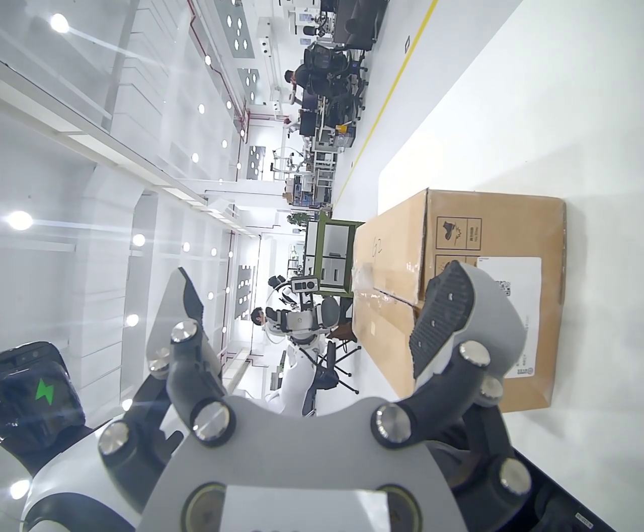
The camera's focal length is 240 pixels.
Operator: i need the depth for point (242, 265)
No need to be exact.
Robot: approximately 714 cm
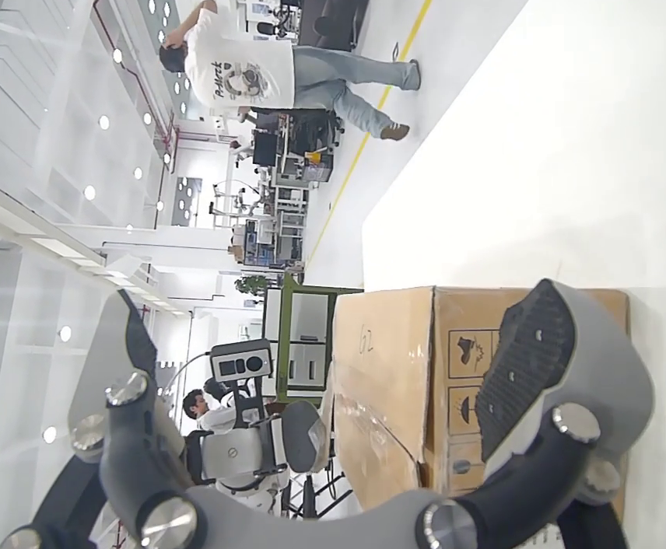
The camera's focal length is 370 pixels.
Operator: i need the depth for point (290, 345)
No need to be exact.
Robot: approximately 220 cm
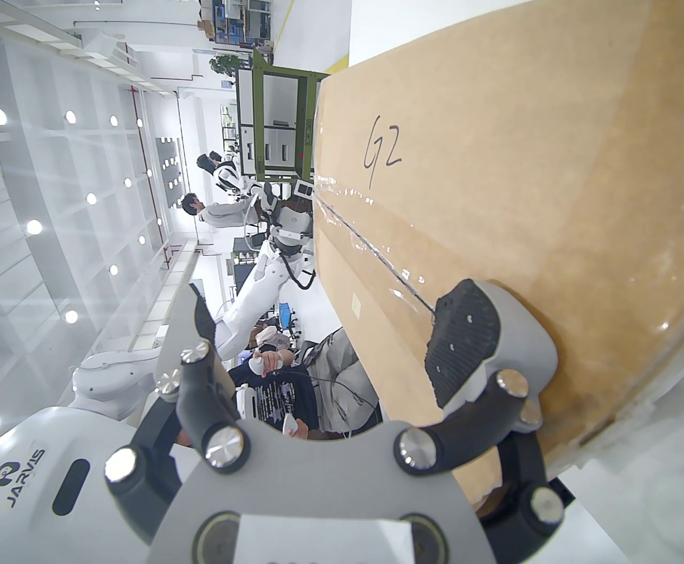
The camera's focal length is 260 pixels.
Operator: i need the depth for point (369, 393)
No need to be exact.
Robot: approximately 90 cm
